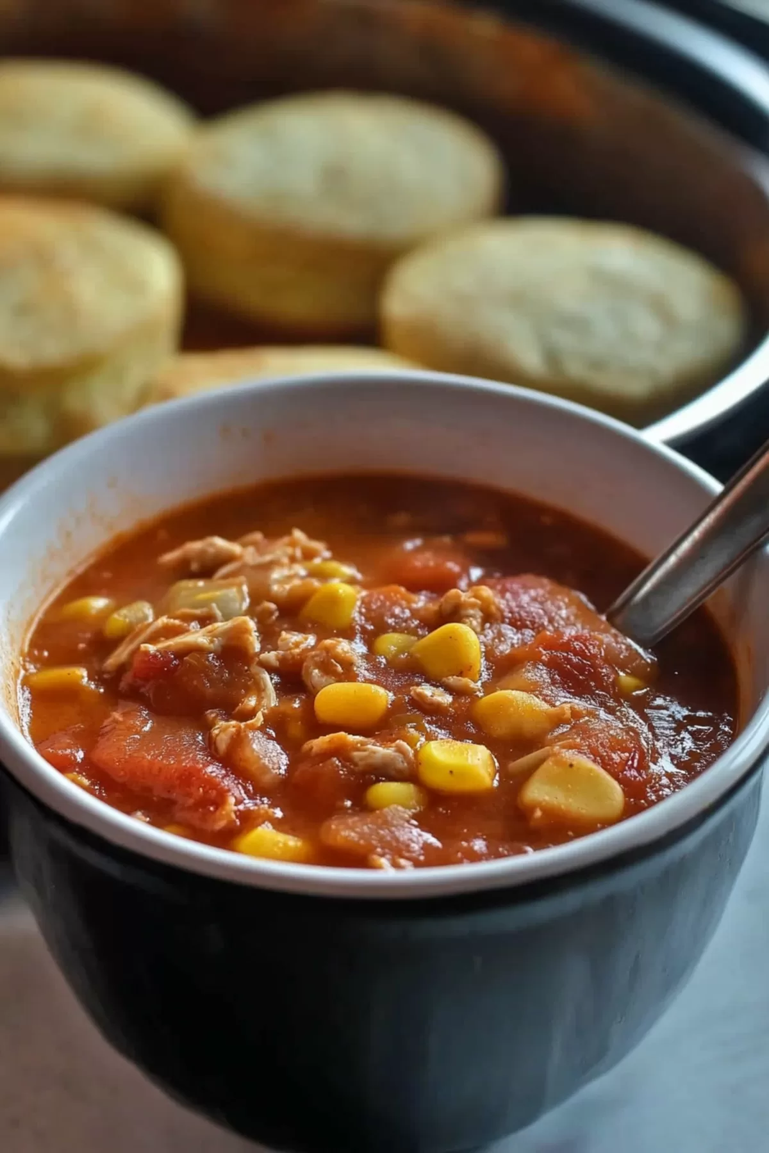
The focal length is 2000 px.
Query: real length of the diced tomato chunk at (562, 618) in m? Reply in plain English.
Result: The estimate for the length of the diced tomato chunk at (562, 618) is 0.026 m.
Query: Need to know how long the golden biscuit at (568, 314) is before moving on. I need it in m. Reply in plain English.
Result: The overall length of the golden biscuit at (568, 314) works out to 0.071 m.
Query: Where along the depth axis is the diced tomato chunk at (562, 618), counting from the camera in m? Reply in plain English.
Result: The distance from the camera to the diced tomato chunk at (562, 618) is 0.277 m.
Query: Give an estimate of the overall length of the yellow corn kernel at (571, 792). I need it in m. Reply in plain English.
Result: The true length of the yellow corn kernel at (571, 792), not its pixel size, is 0.013 m.
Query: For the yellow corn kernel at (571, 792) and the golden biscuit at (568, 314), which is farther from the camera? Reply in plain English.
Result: Between the yellow corn kernel at (571, 792) and the golden biscuit at (568, 314), the greater distance from the camera belongs to the golden biscuit.
